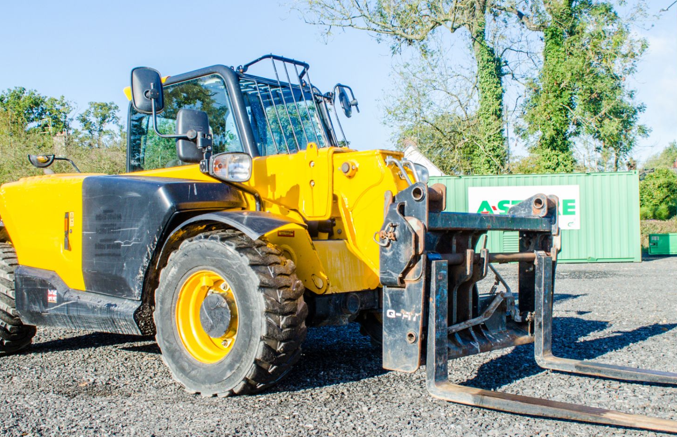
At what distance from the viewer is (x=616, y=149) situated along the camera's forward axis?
2753 cm

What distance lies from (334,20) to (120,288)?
25.1m

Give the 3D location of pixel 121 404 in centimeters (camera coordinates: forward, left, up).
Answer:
(447, 147, -127)

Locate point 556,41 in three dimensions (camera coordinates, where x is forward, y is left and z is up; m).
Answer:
(27.41, -9.10, 7.37)

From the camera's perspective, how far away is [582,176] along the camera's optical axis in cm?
2093

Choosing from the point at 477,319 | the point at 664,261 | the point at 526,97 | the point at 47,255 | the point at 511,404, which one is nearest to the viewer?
the point at 511,404

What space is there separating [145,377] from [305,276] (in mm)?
1702

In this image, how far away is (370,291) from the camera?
16.2 ft

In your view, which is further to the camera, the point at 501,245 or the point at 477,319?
the point at 501,245

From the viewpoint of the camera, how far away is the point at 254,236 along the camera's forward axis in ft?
14.0

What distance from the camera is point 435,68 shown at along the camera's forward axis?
28529mm

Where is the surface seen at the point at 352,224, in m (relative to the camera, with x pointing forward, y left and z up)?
(4.85, -0.10, -0.05)

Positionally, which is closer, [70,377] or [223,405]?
[223,405]

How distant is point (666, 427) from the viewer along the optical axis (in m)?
3.39

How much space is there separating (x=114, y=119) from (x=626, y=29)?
33690mm

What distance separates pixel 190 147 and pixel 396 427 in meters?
2.56

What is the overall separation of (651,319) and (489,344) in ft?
14.6

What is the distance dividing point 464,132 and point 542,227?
80.5ft

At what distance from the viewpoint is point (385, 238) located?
4151 millimetres

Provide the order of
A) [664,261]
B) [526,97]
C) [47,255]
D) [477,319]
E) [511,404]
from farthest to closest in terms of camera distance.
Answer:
[526,97], [664,261], [47,255], [477,319], [511,404]

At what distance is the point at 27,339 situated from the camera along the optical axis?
255 inches

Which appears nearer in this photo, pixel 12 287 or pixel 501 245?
pixel 12 287

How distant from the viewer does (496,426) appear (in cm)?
377
